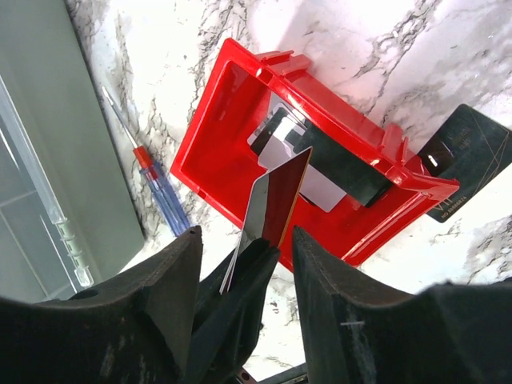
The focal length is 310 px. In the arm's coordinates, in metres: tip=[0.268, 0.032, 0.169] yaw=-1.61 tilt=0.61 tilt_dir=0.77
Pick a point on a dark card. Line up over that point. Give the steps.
Dark card: pixel (470, 150)
Spot straight below the gripper: (276, 203)
Gap right in the image: about 0.102 m
Gap up in the image: about 0.008 m
Image right, in the arm's axes = (cos(yaw), sin(yaw)) = (cos(-1.61), sin(-1.61)) = (-0.039, -0.999)
Image up, in the arm's axes = (-sin(yaw), cos(yaw)) = (0.999, -0.039)
Move = gap right * image right + gap up * image up = 0.102 * (-0.039, -0.999) + 0.008 * (0.999, -0.039) = (0.004, -0.102) m
Target = tip + move = (0.268, 0.032) + (0.004, -0.102) = (0.272, -0.070) m
Length of the move = sqrt(0.004^2 + (-0.102)^2) = 0.102 m
Lined up before the move (within 0.02 m)? 0.102 >= 0.02, so no
